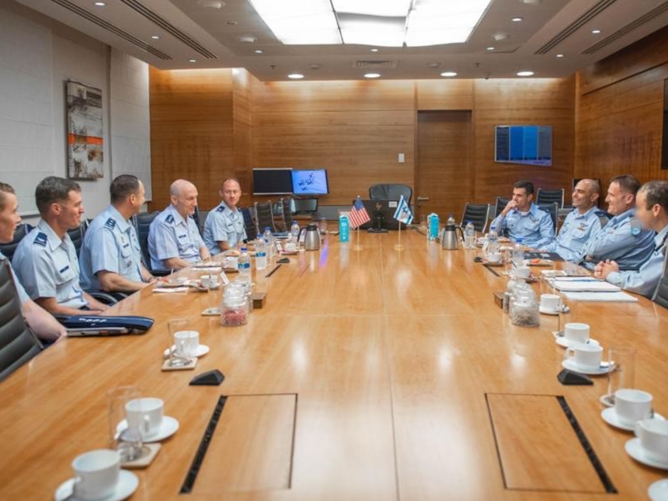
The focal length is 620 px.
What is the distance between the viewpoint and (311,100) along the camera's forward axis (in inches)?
404

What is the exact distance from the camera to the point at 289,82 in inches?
403

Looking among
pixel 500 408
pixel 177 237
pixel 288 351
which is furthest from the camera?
pixel 177 237

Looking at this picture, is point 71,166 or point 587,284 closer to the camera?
point 587,284

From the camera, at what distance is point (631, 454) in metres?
1.30

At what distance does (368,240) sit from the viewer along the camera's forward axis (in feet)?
19.1

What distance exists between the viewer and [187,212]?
5153mm

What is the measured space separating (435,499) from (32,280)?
2587mm

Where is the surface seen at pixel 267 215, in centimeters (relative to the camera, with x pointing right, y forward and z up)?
(-75, 709, 40)

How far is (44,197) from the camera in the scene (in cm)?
333

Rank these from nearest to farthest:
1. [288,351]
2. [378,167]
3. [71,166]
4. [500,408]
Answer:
[500,408] → [288,351] → [71,166] → [378,167]

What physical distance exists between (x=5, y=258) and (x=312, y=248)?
109 inches

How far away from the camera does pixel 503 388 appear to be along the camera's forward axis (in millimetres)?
1756

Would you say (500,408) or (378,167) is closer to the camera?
(500,408)

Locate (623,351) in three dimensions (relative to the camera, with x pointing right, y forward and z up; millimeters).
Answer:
(757, 1596, -264)

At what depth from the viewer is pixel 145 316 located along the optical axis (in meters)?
2.76

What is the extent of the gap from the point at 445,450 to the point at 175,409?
71 centimetres

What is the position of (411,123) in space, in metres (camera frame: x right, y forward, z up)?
(1.28, 10.12, 2.09)

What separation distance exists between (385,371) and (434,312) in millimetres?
867

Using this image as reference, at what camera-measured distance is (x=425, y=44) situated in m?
7.47

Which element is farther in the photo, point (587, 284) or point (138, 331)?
point (587, 284)

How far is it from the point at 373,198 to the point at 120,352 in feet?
20.6

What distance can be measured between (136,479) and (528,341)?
4.79 ft
